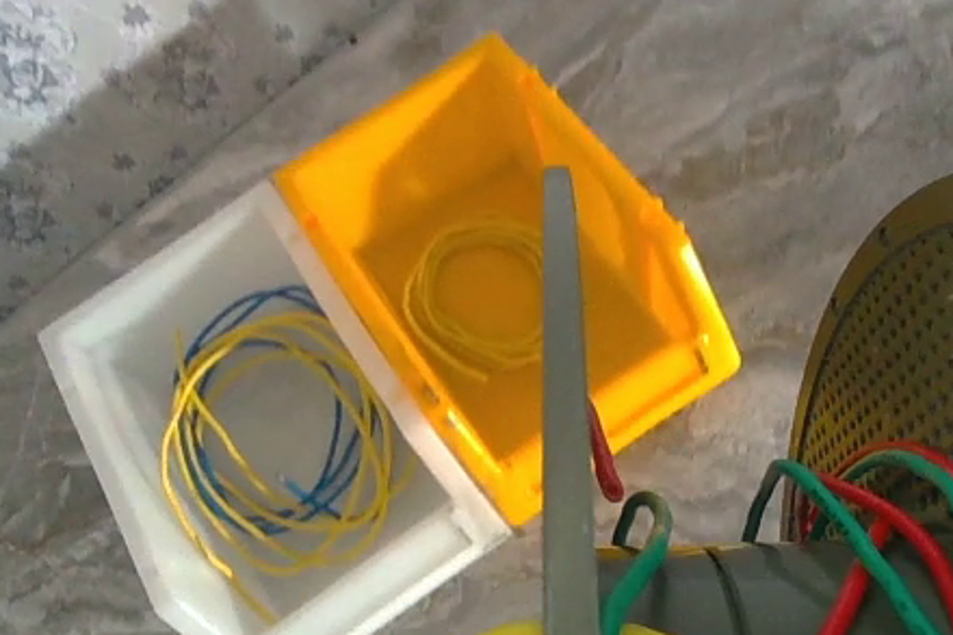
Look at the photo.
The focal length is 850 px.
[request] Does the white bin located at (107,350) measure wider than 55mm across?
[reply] yes
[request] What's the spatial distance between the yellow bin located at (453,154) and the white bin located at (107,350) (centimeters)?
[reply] 18.3
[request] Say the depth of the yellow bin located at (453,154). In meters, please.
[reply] 0.421
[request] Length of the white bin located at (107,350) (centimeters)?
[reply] 18.6
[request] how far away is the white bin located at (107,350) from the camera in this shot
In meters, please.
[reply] 0.375
